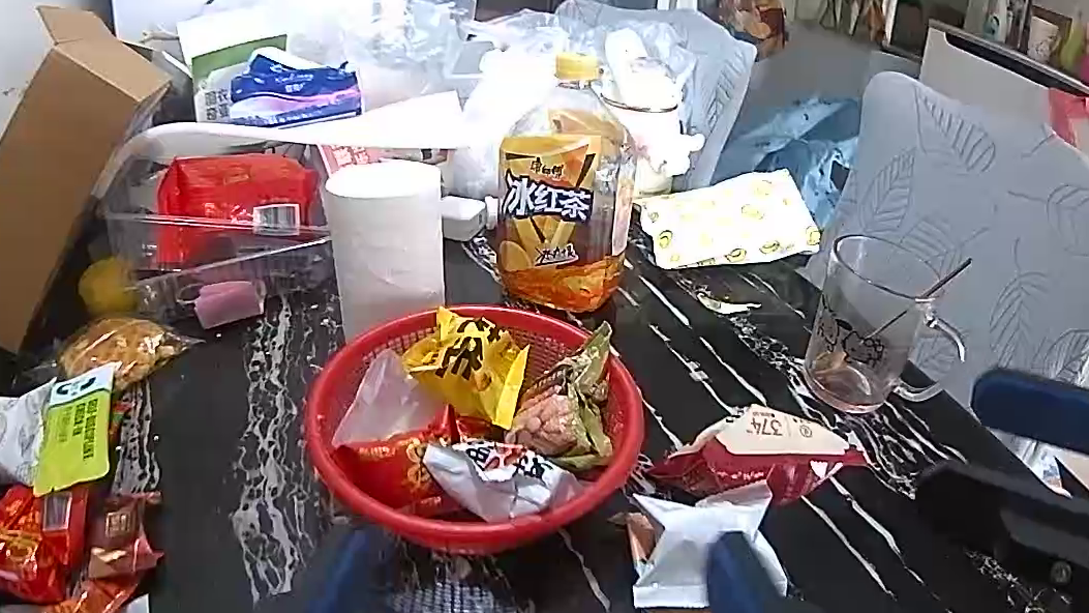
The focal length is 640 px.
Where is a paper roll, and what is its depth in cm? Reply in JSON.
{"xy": [382, 207], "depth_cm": 37.1}
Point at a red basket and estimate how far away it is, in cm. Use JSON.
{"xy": [548, 339], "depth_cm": 39.2}
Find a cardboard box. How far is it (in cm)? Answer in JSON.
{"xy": [95, 86], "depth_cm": 33.1}
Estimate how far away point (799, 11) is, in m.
1.998
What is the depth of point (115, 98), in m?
0.344
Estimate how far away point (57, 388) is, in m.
0.355
